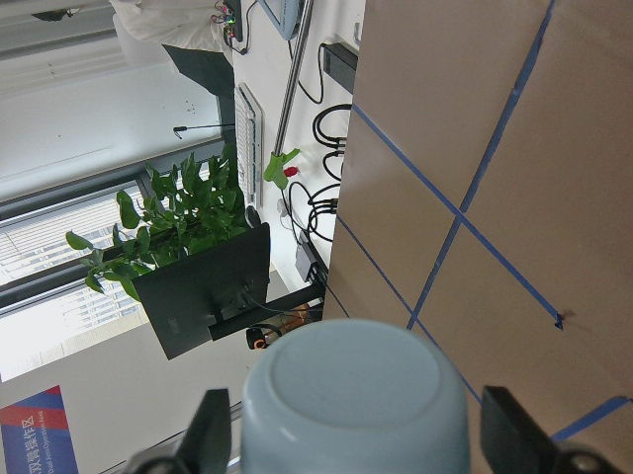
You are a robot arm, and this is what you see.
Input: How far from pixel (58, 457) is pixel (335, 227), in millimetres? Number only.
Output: 2120
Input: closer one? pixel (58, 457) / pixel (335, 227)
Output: pixel (335, 227)
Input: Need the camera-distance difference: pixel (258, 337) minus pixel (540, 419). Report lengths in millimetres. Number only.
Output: 865
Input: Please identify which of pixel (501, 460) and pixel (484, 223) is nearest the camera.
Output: pixel (501, 460)
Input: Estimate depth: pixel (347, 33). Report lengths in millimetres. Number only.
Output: 738
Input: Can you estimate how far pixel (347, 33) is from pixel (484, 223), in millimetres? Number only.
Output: 411
